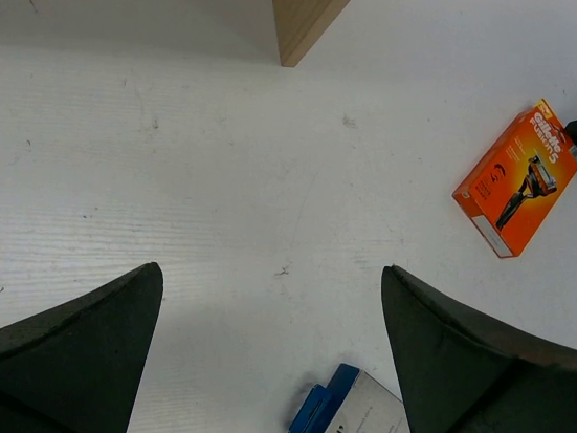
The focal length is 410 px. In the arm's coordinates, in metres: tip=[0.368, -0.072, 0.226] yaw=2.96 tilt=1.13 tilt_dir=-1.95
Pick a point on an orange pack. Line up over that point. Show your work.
Orange pack: pixel (515, 183)
Where the gripper would land: (185, 291)
Gap right in the picture ≈ 0.364 m
Gap up in the picture ≈ 0.132 m
Picture right, in the arm's axes = (cos(yaw), sin(yaw)) = (cos(2.96), sin(2.96)) = (-0.984, 0.181)
Picture up, in the arm's axes = (-sin(yaw), cos(yaw)) = (-0.181, -0.984)
Move = gap right · picture right + gap up · picture up = 0.364 · (-0.984, 0.181) + 0.132 · (-0.181, -0.984) = (-0.382, -0.064) m
Goal = tip + move = (0.368, -0.072) + (-0.382, -0.064) = (-0.014, -0.136) m
Distance to move = √((-0.382)² + (-0.064)²) = 0.387 m
Lined up to begin with (within 0.02 m)? 0.387 ≥ 0.02, so no
